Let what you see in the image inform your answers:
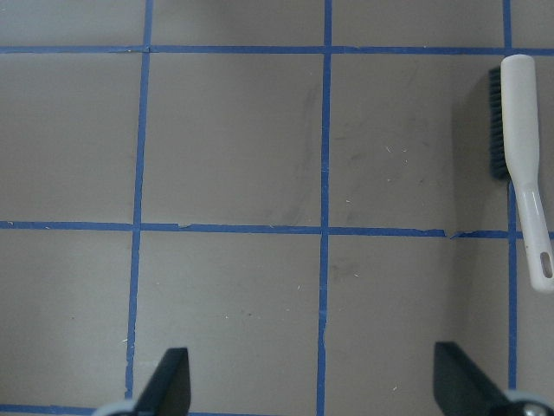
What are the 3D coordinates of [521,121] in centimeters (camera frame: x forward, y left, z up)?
(45.9, -27.9, 10.0)

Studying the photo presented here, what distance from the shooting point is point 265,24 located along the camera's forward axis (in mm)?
530

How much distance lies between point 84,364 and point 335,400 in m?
0.32

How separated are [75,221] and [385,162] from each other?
1.341 ft

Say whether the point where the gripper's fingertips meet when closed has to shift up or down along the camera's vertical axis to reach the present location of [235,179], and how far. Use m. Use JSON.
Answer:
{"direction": "up", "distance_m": 0.096}

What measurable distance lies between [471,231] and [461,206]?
0.03 metres

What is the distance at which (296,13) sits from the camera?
530mm

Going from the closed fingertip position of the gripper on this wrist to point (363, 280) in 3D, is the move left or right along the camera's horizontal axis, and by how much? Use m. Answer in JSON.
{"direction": "right", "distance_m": 0.095}

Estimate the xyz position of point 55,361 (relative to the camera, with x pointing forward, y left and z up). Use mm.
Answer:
(514, 286, -196)

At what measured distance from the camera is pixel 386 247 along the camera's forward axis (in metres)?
0.51

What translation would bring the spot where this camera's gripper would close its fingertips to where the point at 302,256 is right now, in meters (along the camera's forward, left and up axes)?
(0.351, -0.019, -0.002)

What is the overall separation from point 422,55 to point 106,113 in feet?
1.38

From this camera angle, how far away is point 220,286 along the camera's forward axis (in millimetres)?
512

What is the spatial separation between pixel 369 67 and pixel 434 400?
0.43m

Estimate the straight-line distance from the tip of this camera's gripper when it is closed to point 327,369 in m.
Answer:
0.37

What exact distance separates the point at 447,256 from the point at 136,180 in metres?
0.41

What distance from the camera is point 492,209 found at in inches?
19.94

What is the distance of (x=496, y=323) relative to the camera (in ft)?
1.63

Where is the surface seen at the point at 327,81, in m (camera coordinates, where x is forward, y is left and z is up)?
(0.523, -0.064, 0.166)

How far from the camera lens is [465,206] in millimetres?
508

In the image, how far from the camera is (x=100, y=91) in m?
0.53

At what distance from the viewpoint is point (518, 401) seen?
0.10 metres
